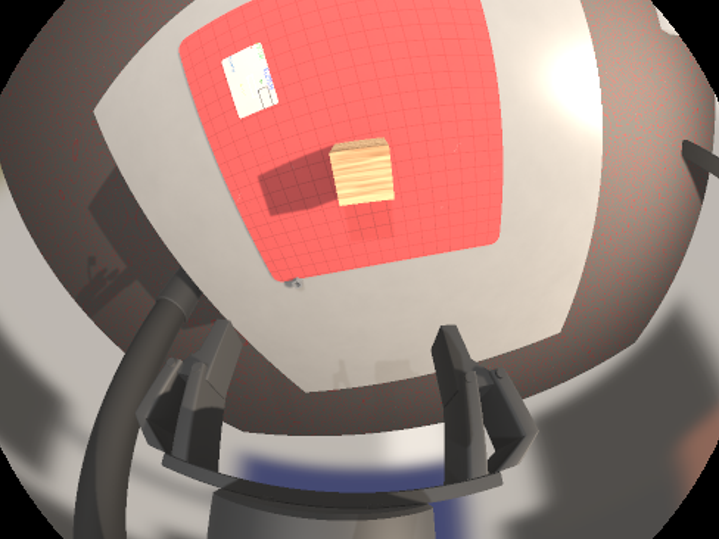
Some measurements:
Operator: Between the point at (336, 209) and the card at (249, 80), which is nearer the lens?
Robot: The card at (249, 80)
Operator: What's the depth to the block at (363, 171)? Round it.
Robot: 23 cm
Operator: Depth reading at the point at (429, 282)? Round it.
Robot: 40 cm
Operator: How far would I have to move to get from the point at (473, 33) to the card at (249, 80) in a straight line? Round it.
Robot: 27 cm
Operator: From where this photo was taken, how far away is the point at (211, 133)? Round it.
Robot: 25 cm
Operator: Say the depth of the point at (125, 287). Round it.
Robot: 166 cm
Operator: Is the point at (218, 97) in excess of 10 cm from the lens? (Y/N)
Robot: Y
Operator: How far is the point at (229, 308) from where the picture was taken? Round it.
Robot: 45 cm
